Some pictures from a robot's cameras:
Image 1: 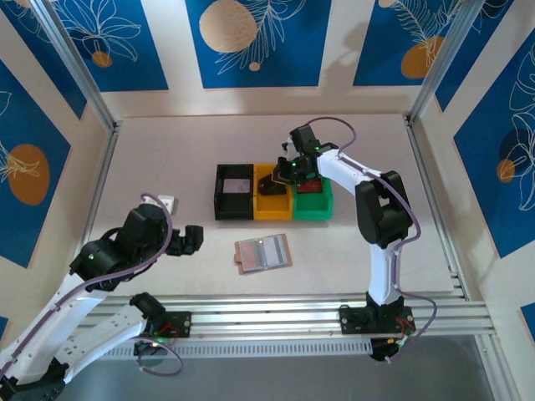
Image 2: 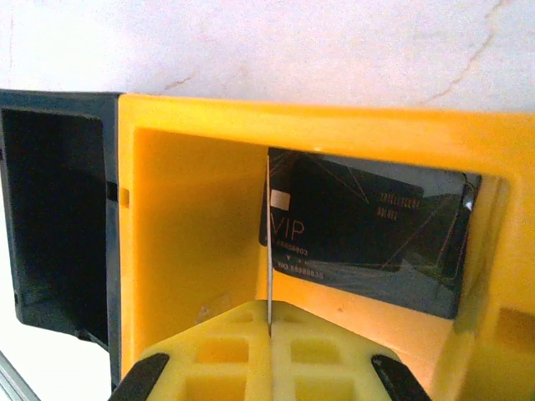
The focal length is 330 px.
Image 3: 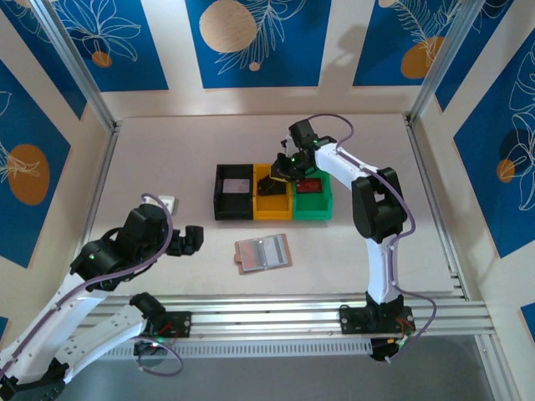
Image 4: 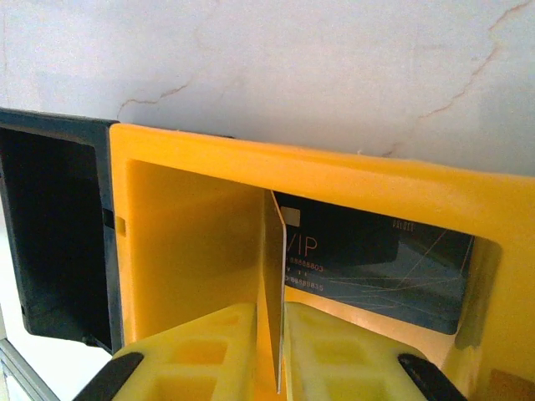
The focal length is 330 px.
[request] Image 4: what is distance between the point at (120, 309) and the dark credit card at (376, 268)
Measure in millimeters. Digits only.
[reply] 105
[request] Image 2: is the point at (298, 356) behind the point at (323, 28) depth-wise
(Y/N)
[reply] N
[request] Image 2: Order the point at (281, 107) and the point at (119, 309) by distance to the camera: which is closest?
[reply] point at (281, 107)
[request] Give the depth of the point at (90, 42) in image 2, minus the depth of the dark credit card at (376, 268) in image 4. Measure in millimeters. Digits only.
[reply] 117
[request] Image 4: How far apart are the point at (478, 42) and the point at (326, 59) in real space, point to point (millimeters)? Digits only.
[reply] 56
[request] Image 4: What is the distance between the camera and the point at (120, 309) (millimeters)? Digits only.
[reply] 129
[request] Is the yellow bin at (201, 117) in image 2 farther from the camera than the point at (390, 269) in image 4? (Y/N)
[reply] N
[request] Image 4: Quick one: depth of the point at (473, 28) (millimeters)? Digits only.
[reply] 109
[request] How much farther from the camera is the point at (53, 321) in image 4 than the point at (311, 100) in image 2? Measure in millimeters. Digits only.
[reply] 65
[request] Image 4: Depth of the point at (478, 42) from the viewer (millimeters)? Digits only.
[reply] 109
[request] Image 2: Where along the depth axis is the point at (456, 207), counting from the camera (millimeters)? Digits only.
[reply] 116
